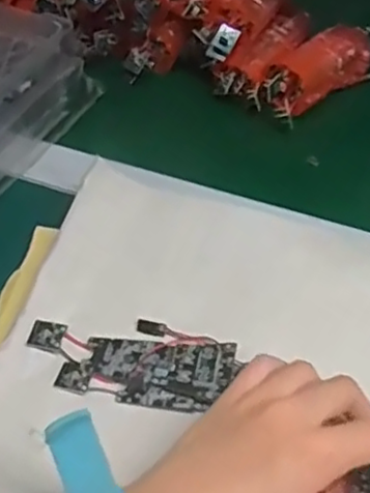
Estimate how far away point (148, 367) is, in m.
0.371
